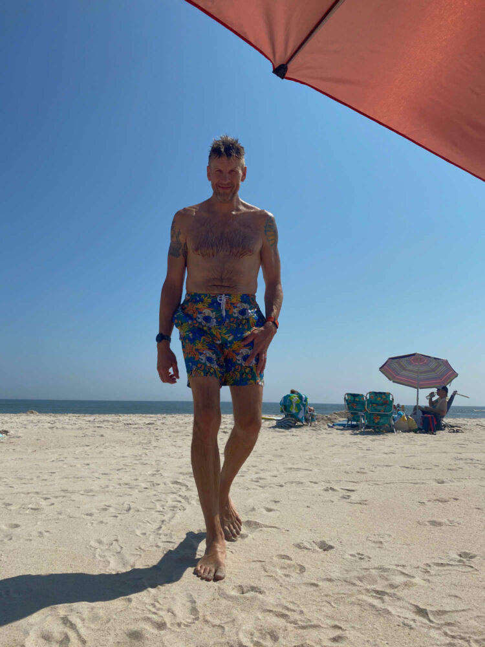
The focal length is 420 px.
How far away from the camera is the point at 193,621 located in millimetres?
1566

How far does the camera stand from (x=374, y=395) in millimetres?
10938

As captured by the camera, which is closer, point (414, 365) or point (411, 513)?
point (411, 513)

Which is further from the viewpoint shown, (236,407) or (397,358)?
(397,358)

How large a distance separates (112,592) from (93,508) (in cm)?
137

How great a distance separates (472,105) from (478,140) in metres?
0.13

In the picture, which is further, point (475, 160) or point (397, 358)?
point (397, 358)

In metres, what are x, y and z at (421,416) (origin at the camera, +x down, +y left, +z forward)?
(2.55, -4.94, 11.57)

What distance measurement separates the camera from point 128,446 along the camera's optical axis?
276 inches

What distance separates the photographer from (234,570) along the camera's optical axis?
2039mm

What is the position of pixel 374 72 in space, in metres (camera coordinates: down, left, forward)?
(-0.96, -0.50, 1.61)

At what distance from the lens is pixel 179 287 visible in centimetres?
279

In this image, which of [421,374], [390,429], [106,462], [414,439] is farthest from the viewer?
[421,374]

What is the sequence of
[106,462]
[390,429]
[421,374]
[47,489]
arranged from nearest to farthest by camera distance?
1. [47,489]
2. [106,462]
3. [390,429]
4. [421,374]

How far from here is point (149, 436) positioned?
8.82 meters

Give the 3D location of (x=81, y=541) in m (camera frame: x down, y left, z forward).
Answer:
(1.24, 0.92, 2.40)

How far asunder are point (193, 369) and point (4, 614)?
1.32 m

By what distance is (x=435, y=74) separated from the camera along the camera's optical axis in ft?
4.96

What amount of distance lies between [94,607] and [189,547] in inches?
30.6

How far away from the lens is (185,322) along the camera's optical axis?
2541 mm

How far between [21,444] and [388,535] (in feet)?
22.2

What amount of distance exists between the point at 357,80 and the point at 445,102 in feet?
1.13

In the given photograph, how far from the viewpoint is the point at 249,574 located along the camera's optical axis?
6.53 ft
